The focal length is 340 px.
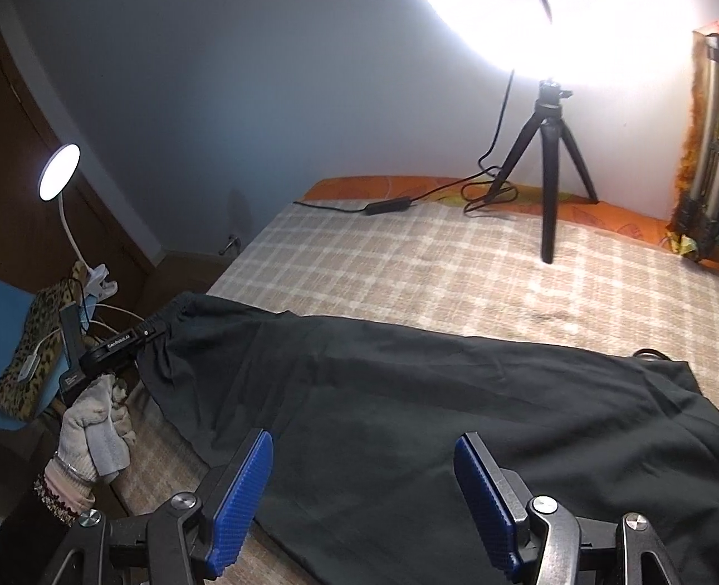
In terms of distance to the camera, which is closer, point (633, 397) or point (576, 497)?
point (576, 497)

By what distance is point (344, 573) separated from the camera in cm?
18.0

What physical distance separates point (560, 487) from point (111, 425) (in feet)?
1.360

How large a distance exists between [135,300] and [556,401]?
1601mm

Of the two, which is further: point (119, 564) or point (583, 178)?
point (583, 178)

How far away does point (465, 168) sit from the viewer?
1.583ft

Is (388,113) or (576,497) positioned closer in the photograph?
(576,497)

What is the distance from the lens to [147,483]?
27.5 cm

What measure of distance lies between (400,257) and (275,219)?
0.904ft

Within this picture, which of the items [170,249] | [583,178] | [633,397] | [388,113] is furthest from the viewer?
[170,249]

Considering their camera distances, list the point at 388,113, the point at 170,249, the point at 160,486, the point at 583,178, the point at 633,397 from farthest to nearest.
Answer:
the point at 170,249 > the point at 388,113 > the point at 583,178 > the point at 160,486 > the point at 633,397

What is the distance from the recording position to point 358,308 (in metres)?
0.366

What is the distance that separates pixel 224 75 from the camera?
543 mm

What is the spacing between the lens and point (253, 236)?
95.1cm

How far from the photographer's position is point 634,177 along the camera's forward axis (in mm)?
331

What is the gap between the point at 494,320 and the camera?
30.4 centimetres

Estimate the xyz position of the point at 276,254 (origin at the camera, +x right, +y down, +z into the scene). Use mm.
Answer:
(-122, -58, 496)

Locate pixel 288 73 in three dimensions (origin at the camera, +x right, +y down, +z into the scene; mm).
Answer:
(-118, -379, 492)

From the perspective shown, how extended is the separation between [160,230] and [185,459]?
1311mm

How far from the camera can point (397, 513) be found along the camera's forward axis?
0.207 m

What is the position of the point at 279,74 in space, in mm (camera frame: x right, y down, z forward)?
(-137, -385, 501)

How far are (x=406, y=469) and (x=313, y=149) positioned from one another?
56.6 cm

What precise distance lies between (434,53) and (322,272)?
0.334 metres
